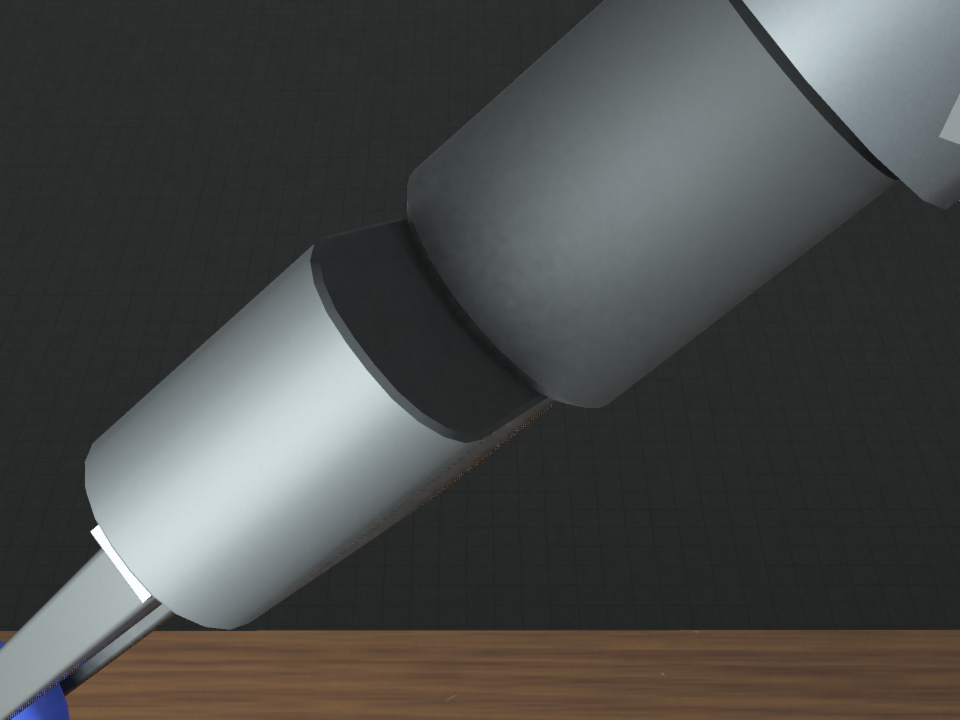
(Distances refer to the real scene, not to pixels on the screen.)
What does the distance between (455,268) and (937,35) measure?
89mm

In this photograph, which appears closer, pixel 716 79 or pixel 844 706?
pixel 716 79

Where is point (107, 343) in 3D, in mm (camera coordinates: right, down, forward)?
(-588, -26, 2590)

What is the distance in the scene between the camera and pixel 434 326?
10.99 inches

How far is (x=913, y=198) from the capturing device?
2.938m

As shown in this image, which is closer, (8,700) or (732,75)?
(732,75)

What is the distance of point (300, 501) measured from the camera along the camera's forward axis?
0.865 feet

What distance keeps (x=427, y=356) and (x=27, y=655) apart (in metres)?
0.111

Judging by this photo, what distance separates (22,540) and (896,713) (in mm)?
1621

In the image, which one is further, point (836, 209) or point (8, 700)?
point (8, 700)

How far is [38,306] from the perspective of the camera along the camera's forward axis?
2.668 m

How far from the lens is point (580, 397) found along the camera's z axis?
29.6 centimetres

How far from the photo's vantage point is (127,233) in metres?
2.838

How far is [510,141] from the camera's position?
28.3 cm

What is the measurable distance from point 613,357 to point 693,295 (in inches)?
0.72

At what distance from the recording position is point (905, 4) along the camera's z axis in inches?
9.61

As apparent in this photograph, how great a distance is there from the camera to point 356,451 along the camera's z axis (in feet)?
0.847

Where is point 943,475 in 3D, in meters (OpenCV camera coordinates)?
(0.664, 0.166, 2.352)

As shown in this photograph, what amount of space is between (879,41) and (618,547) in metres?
2.013

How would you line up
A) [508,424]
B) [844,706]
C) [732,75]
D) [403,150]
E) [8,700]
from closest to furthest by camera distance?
1. [732,75]
2. [508,424]
3. [8,700]
4. [844,706]
5. [403,150]

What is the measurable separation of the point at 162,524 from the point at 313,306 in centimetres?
4.6

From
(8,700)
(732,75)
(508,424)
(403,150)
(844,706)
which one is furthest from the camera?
(403,150)

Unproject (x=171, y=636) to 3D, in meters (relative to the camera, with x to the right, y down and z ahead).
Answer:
(-0.168, 0.151, 0.896)
